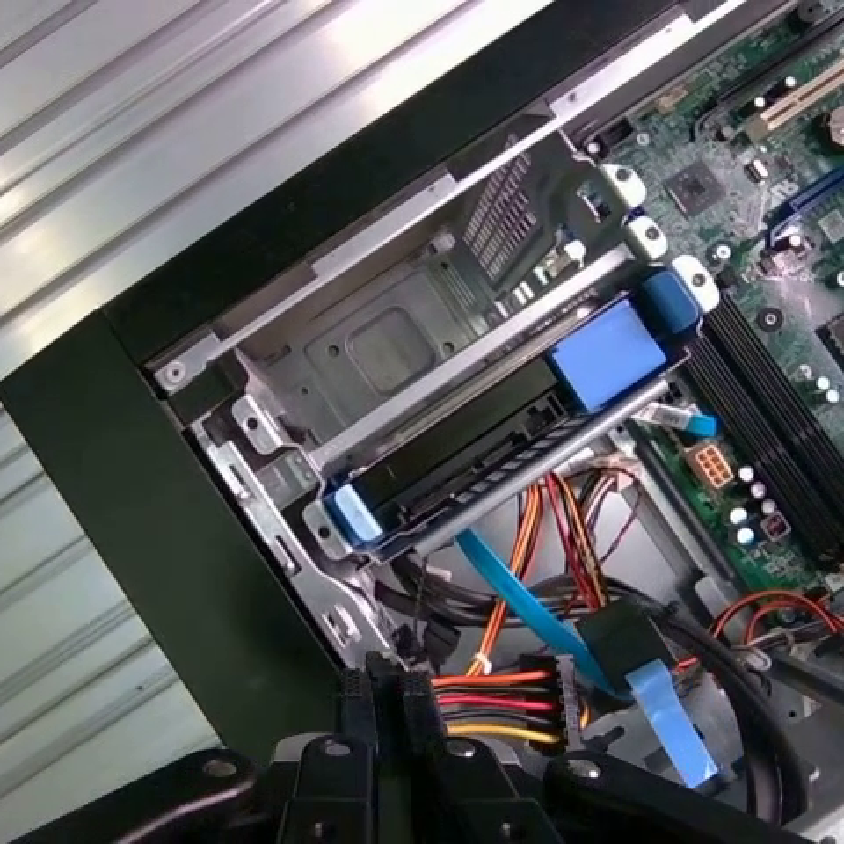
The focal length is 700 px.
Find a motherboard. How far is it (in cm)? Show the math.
Location: (769, 159)
Endpoints: (745, 37), (745, 582)
Apparent span = 582 - 37 = 545 px
Actual span: about 26.3 cm
Distance = focal length * actual span / apparent span = 700 * 26.3 / 545 = 33.8 cm
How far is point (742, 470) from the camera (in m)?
0.316
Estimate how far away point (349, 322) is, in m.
0.349
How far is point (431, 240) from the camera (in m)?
0.344
